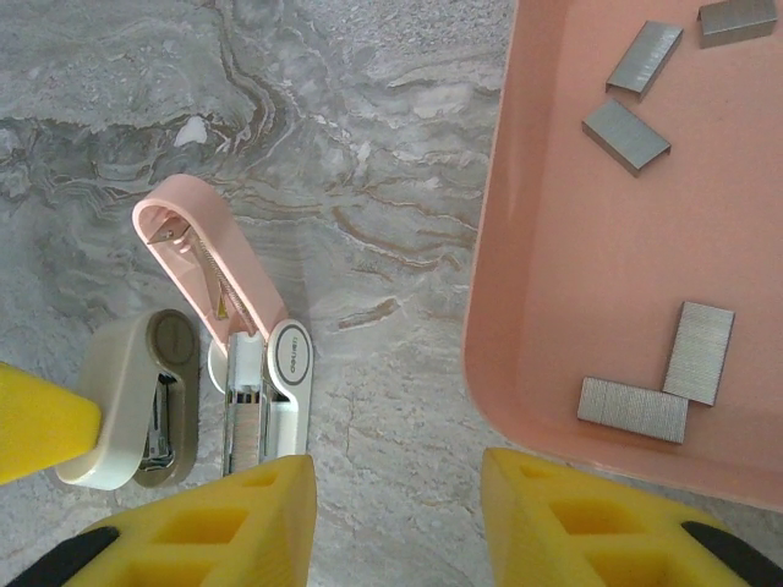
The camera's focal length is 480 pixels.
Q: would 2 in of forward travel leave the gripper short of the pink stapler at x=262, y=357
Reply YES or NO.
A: YES
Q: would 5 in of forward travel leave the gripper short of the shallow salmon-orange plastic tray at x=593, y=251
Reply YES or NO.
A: NO
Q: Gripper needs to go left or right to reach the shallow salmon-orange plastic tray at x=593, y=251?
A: Right
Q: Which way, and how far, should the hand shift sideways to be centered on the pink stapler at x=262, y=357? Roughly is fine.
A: Left 4 cm
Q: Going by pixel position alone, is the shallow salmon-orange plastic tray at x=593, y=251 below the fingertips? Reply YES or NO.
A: NO
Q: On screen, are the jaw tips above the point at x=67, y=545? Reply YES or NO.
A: YES
